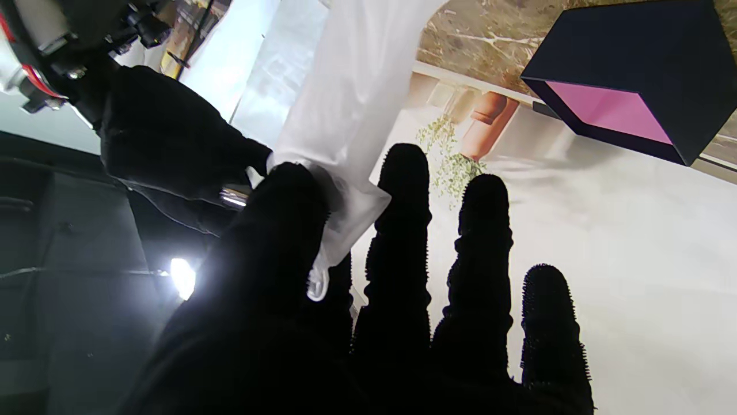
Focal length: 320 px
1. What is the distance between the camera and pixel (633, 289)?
Around 19.5 in.
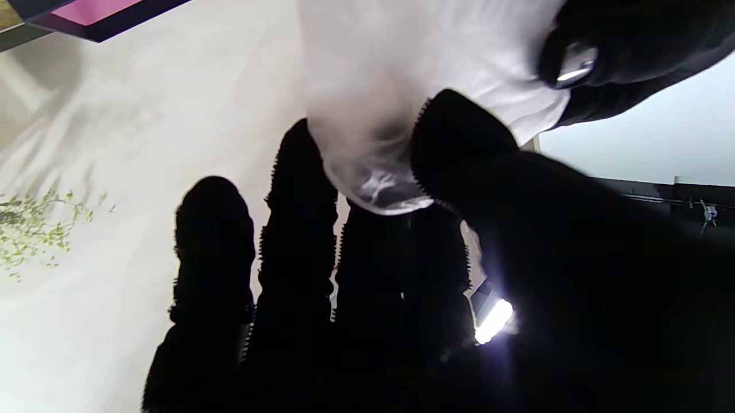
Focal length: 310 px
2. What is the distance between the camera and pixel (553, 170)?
Around 2.4 in.
